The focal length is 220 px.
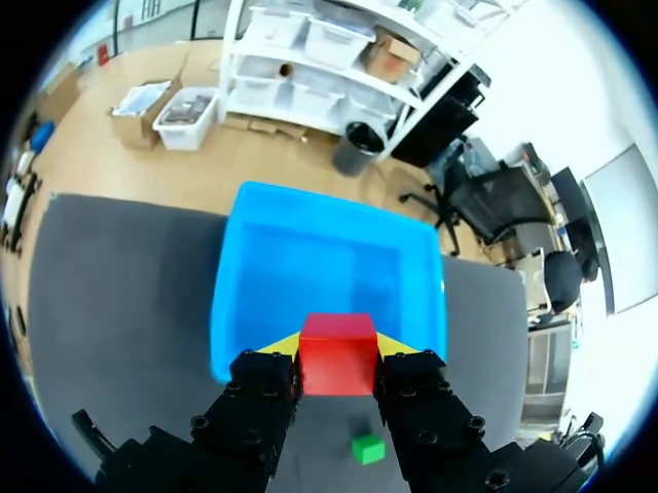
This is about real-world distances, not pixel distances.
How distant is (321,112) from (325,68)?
0.316 meters

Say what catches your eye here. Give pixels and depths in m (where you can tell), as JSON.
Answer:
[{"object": "red cube", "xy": [335, 352], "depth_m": 0.092}, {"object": "green cube", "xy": [368, 449]}]

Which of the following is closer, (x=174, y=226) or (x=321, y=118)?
(x=174, y=226)

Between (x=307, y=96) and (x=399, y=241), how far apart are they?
1089 mm

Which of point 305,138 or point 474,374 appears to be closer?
point 474,374

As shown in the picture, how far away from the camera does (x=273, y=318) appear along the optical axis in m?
0.214

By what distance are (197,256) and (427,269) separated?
26.4cm

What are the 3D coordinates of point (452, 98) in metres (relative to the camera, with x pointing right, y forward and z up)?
(0.708, 0.953, 0.949)

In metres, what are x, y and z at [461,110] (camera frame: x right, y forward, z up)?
(0.792, 1.016, 0.911)

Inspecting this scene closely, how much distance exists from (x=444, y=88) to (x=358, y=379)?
1295 millimetres

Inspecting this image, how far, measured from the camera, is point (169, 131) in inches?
30.02

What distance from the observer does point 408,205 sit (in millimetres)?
1433

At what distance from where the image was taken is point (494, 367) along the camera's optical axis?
13.16 inches

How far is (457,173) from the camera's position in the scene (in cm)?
102.3

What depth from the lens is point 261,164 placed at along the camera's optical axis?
109.0 centimetres

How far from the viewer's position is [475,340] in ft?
1.075

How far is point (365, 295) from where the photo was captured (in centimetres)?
26.4

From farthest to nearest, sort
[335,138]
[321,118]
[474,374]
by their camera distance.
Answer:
[335,138]
[321,118]
[474,374]
